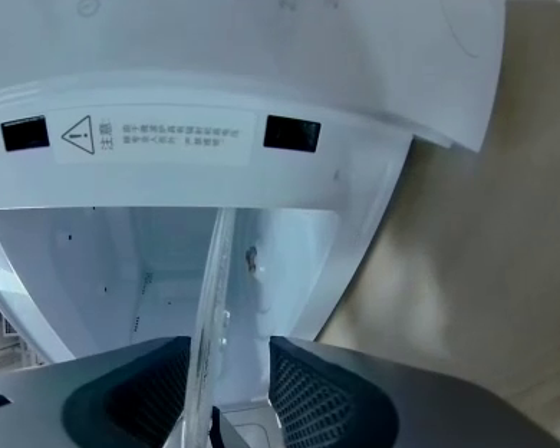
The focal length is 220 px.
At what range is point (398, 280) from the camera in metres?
0.13

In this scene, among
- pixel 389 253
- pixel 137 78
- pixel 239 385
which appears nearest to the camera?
pixel 137 78

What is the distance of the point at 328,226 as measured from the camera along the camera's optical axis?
12.3 centimetres

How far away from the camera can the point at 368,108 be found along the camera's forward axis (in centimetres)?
7.3

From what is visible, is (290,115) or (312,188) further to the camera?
(312,188)

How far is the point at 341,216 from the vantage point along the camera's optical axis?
0.11 metres

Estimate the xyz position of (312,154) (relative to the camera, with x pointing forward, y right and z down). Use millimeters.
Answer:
(85, 13, -27)

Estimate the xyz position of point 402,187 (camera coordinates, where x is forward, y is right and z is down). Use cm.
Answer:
(12.8, 7.5, -2.2)

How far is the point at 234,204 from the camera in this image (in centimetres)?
8.8

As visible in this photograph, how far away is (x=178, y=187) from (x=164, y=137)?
0.066ft

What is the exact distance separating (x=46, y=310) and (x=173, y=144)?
0.452 feet

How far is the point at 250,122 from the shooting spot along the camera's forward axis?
6.8cm

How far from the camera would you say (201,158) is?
73 mm

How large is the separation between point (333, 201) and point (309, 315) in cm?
9.2

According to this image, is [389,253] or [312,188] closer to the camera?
[312,188]

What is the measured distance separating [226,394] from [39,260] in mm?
265

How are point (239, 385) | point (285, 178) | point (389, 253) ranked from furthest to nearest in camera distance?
point (239, 385)
point (389, 253)
point (285, 178)

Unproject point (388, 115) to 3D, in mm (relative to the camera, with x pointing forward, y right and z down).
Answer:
(77, 42, -41)

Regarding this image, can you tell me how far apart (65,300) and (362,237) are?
210 mm

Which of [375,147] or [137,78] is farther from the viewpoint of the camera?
[375,147]

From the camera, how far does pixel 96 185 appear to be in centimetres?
6.3

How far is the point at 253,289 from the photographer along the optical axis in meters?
0.28
